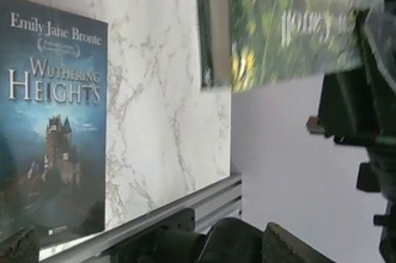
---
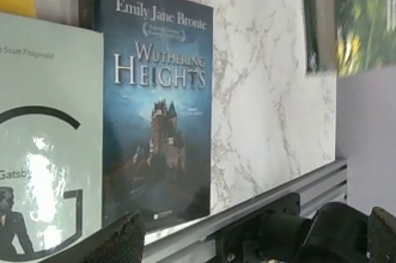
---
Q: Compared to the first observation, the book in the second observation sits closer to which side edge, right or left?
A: right
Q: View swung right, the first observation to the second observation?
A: no
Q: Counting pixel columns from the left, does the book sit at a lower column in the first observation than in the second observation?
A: yes
